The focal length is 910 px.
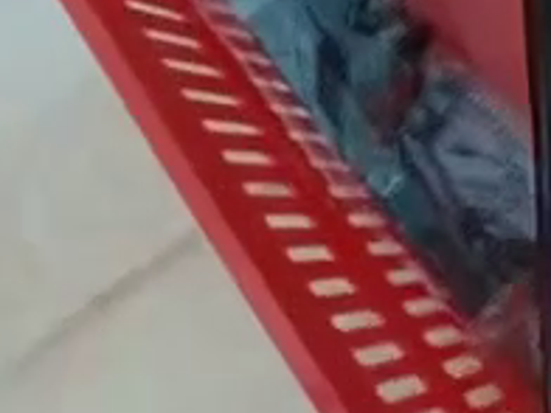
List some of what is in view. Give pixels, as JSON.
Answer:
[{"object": "clear-wrapped dark packet", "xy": [349, 43]}]

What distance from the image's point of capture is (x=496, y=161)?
172 mm

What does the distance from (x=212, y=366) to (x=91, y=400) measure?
0.037 metres

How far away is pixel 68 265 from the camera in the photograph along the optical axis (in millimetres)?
247

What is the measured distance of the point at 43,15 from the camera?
257 mm

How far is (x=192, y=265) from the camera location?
0.229 metres

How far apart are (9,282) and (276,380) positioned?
83mm

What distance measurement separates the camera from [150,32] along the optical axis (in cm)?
18.8

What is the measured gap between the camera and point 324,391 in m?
0.155

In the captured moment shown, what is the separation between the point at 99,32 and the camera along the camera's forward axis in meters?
0.184

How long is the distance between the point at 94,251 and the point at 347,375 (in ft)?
0.338

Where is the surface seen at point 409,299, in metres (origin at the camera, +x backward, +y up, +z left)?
(-0.184, -0.019, -0.027)

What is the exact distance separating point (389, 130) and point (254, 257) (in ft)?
0.128

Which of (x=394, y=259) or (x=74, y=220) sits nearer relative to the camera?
(x=394, y=259)

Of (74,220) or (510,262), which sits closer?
(510,262)

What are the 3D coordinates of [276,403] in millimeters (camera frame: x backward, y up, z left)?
(-214, -46, -1)

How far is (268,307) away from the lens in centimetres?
16.2

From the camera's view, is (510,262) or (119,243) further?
(119,243)
